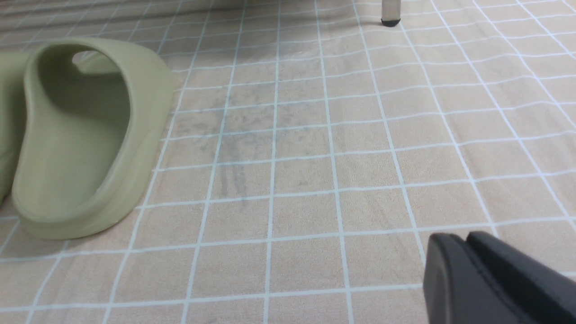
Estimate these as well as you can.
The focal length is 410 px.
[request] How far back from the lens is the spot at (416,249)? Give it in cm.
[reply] roughly 25.4 cm
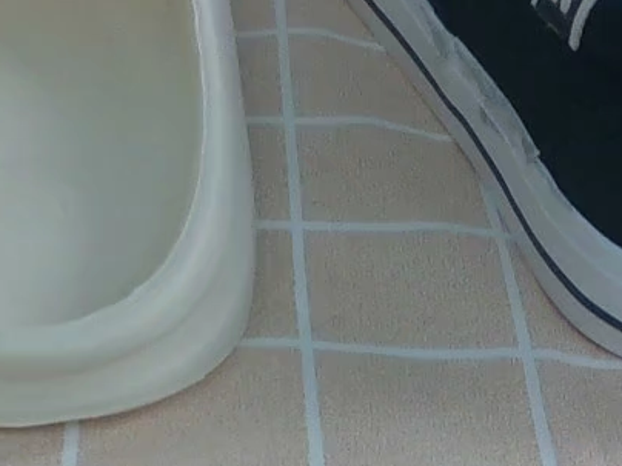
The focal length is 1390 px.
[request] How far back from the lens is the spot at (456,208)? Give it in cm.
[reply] roughly 40.5 cm
